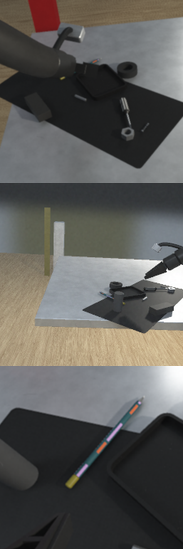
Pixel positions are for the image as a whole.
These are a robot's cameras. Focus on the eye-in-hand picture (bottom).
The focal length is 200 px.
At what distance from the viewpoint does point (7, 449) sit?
0.684ft

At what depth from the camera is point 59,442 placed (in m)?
0.26

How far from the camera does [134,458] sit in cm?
21.6

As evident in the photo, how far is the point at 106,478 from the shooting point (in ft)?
0.71

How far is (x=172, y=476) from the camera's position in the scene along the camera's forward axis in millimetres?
191

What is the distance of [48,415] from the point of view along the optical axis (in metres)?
0.29

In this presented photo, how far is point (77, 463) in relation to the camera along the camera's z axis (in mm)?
239

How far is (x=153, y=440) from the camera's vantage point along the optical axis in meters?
0.22
